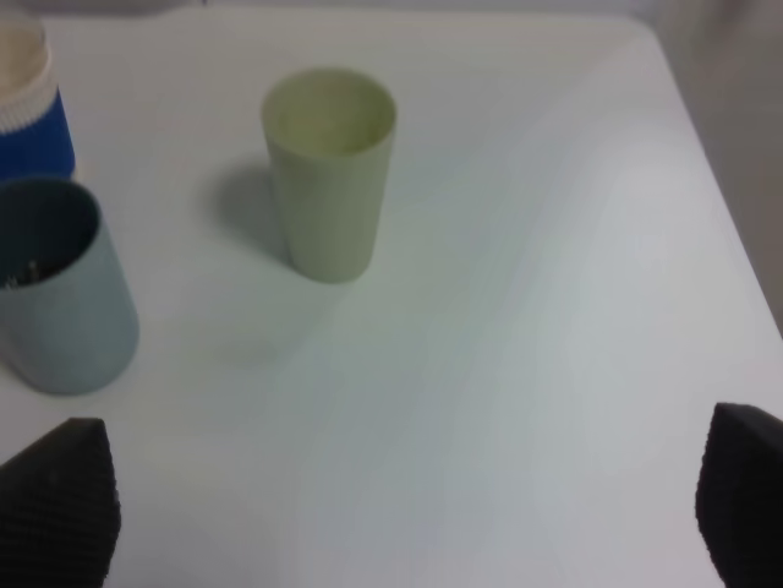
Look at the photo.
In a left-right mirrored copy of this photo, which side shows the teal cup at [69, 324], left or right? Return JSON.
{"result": "right"}

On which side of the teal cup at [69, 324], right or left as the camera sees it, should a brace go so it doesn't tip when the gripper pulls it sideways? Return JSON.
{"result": "right"}

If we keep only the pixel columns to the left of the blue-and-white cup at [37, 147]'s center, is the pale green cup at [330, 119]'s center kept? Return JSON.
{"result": "no"}

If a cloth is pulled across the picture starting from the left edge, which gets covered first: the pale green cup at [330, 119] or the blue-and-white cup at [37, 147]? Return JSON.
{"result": "the blue-and-white cup"}

